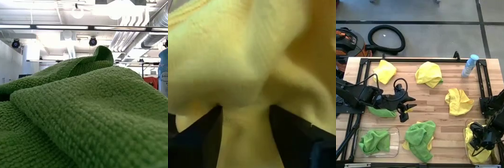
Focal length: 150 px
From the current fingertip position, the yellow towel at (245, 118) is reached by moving 3 mm left, 3 mm down and 4 mm back.
